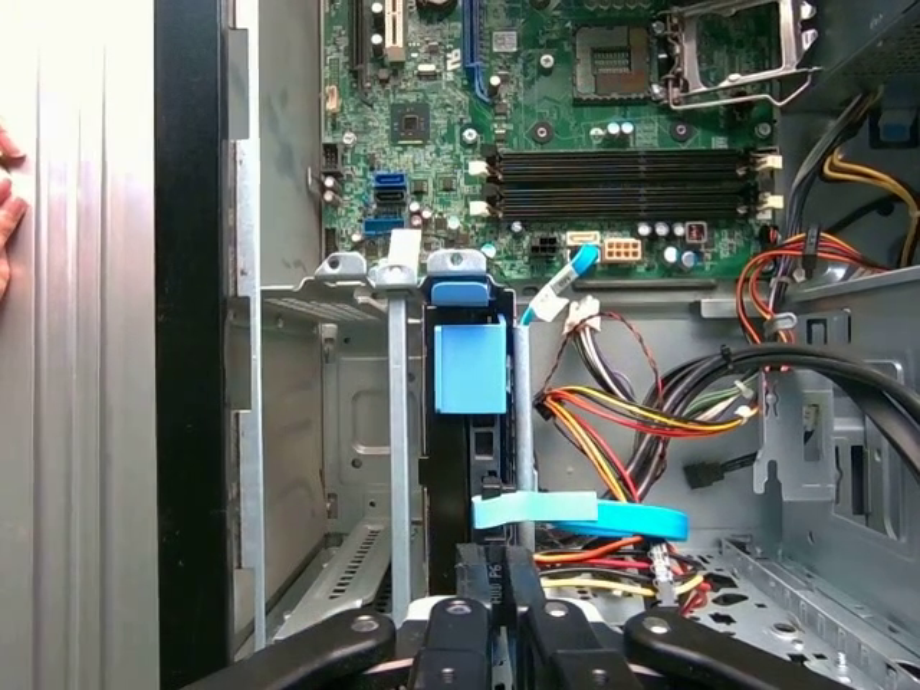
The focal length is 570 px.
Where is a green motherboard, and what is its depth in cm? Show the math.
Pixel: (532, 94)
Edge pixels: (324, 140), (772, 140)
Span in pixels = 772 - 324 = 448 px
Actual span ~ 24.3 cm
Depth = focal length * actual span / span in pixels = 570 * 24.3 / 448 = 30.9 cm
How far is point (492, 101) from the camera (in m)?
0.309
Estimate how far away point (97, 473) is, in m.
0.334
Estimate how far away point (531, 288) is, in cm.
31.4
